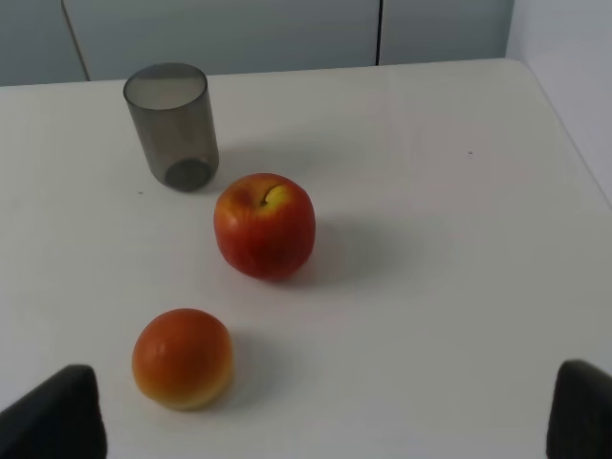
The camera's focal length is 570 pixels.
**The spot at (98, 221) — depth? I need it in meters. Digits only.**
0.505

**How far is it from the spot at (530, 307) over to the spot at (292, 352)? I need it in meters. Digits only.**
0.182

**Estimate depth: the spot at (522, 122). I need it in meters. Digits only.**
0.582

